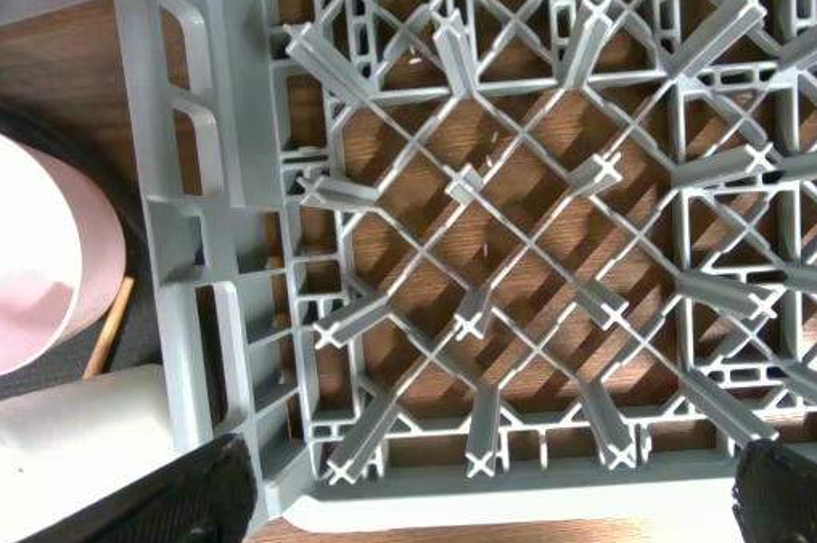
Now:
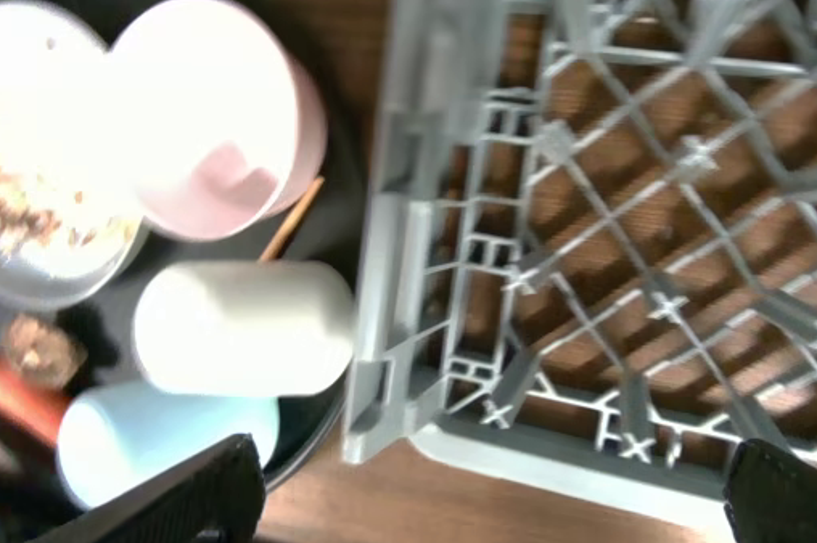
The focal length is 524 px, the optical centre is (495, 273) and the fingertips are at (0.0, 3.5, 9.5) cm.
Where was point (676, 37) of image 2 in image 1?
[442, 72]
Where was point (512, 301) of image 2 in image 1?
[356, 351]
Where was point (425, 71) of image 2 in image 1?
[196, 151]
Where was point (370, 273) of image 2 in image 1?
[170, 366]
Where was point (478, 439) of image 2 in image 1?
[358, 496]
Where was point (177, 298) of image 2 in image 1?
out of view
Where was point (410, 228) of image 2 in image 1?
[220, 309]
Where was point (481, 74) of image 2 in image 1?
[271, 140]
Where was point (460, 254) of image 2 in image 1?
[294, 319]
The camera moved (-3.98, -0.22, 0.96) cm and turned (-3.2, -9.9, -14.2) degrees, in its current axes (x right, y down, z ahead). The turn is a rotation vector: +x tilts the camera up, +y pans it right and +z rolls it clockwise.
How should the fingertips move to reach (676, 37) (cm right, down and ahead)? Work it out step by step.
Match in image 1: (442, 72)
Lens distortion: small
Without the rotation = (442, 72) rotated by (3.2, 9.9, 14.2) degrees = (588, 41)
Parallax in x = 588 - 676 = -88 px
Pixels from centre = 588 - 495 = 93 px
Depth = (focal length × move right - pixels from centre × move ahead) / parallax = (524 × (-3.98) - 93 × 0.96) / (-88) = (-2085.52 - 89.28) / (-88) = -2174.8 / (-88) = 24.7 cm
Right of the camera = (x - centre x) × depth / focal length = (676 - 495) × 24.7 / 524 = 8.5 cm
Down from the camera = (y - centre y) × depth / focal length = (37 - 273) × 24.7 / 524 = -11.1 cm
Offset = (right, down, depth) - fingertips = (8.5, -11.1, 24.7) - (0.0, 3.5, 9.5) = (8.5, -14.6, 15.2) cm
Between the fingers? no
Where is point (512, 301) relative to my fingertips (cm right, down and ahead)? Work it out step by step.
Match in image 1: (356, 351)
Lens distortion: small
Without the rotation = (356, 351) rotated by (3.2, 9.9, 14.2) degrees = (439, 295)
Parallax in x = 439 - 512 = -73 px
Pixels from centre = 439 - 495 = -56 px
Depth = (focal length × move right - pixels from centre × move ahead) / parallax = (524 × (-3.98) - (-56) × 0.96) / (-73) = (-2085.52 - (-53.76)) / (-73) = -2031.76 / (-73) = 27.8 cm
Right of the camera = (x - centre x) × depth / focal length = (512 - 495) × 27.8 / 524 = 0.9 cm
Down from the camera = (y - centre y) × depth / focal length = (301 - 273) × 27.8 / 524 = 1.5 cm
Offset = (right, down, depth) - fingertips = (0.9, 1.5, 27.8) - (0.0, 3.5, 9.5) = (0.9, -2.0, 18.3) cm
Between the fingers? no
